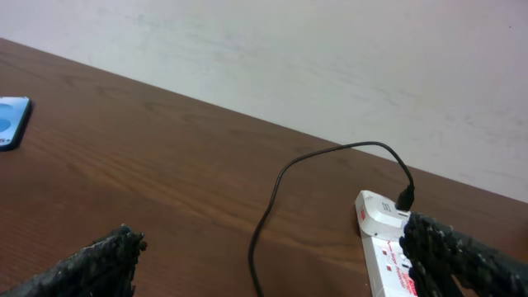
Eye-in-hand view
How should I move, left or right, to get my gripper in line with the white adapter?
Right.
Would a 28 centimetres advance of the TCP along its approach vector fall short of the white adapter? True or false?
False.
